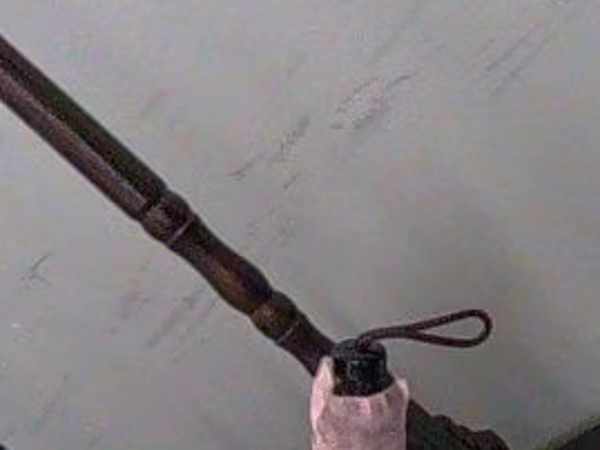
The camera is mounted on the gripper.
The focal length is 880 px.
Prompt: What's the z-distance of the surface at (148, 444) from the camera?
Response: The depth is 0.440 meters.

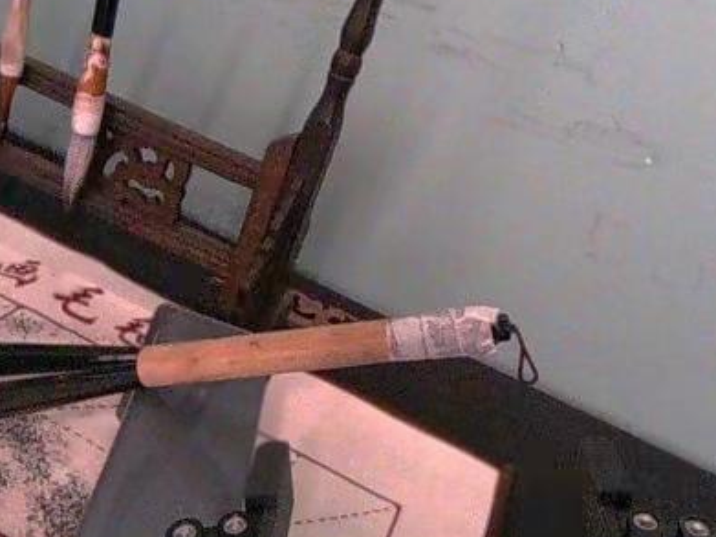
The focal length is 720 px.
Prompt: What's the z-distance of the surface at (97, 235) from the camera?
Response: The depth is 0.421 meters.

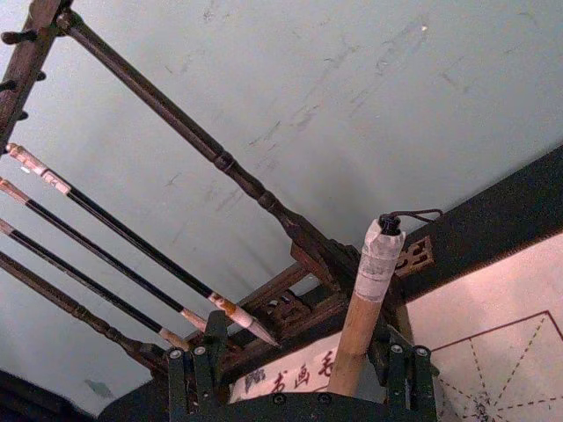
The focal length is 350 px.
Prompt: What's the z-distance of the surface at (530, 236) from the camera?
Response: The depth is 0.259 meters.

